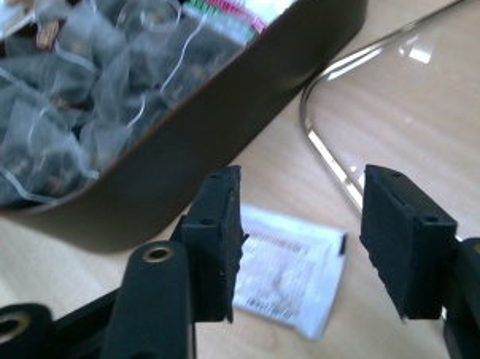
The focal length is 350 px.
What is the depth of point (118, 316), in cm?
5.3
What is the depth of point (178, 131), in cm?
14.5
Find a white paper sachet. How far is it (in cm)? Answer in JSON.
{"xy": [288, 278], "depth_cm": 16.4}
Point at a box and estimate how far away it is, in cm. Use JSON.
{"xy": [105, 218], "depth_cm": 14.4}
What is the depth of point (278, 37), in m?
0.162
